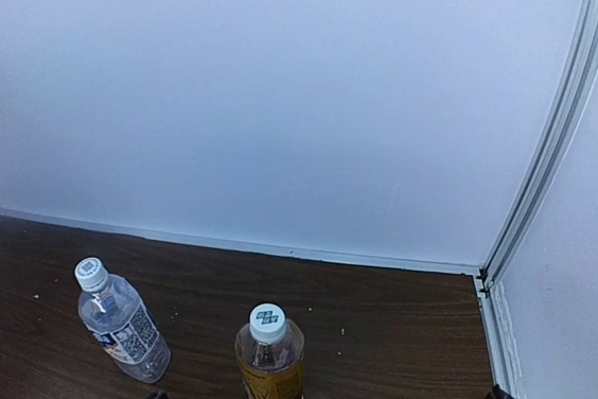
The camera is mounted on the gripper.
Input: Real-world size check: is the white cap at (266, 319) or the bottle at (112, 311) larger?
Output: the bottle
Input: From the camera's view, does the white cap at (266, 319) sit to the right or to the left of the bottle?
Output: right
